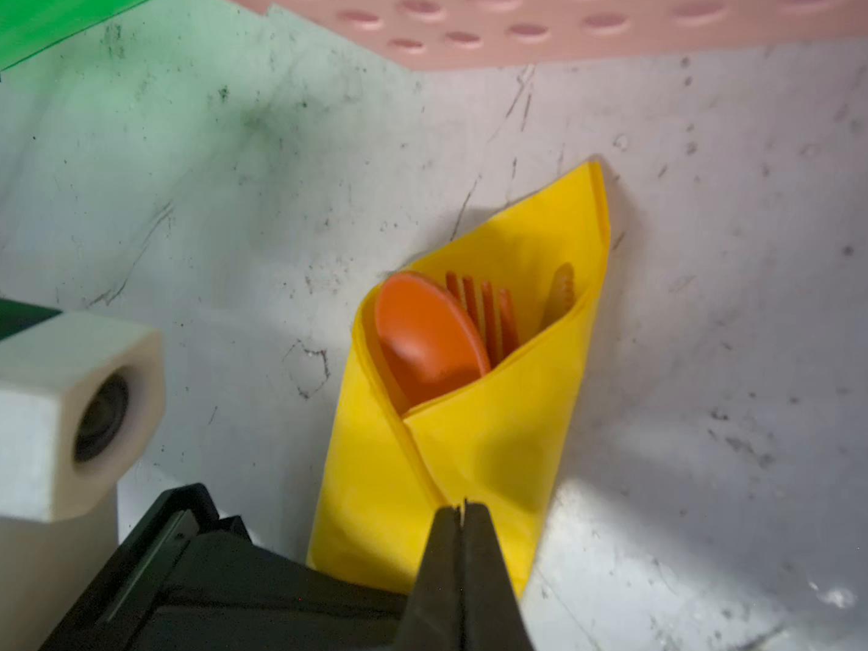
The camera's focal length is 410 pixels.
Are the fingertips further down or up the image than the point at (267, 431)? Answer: The fingertips are further down in the image.
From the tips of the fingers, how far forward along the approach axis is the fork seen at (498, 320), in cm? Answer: Estimated 2.7 cm.
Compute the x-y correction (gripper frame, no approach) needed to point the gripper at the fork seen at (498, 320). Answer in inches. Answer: Move 0.5 in right and 1.4 in up.
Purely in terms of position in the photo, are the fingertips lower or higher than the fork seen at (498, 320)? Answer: In the photo, the fingertips appear lower than the fork seen at (498, 320).
